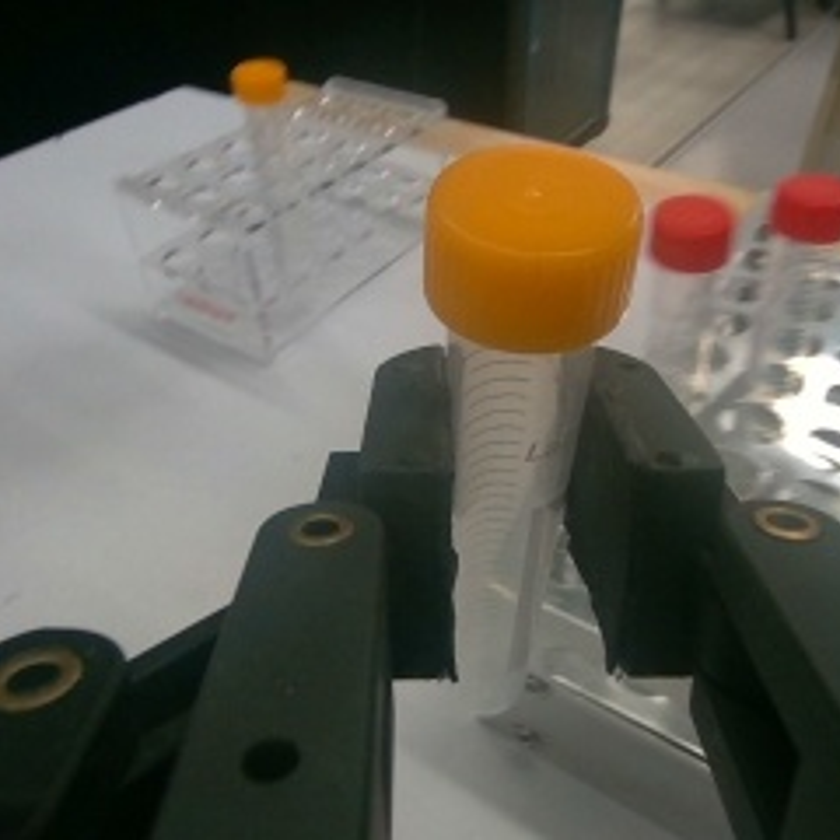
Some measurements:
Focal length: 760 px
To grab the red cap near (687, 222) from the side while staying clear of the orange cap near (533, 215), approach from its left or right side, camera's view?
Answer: Right.
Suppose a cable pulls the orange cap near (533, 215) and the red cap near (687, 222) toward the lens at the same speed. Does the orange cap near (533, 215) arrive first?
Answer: Yes.
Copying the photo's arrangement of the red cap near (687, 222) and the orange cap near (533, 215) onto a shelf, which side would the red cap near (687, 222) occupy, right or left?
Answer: Right.
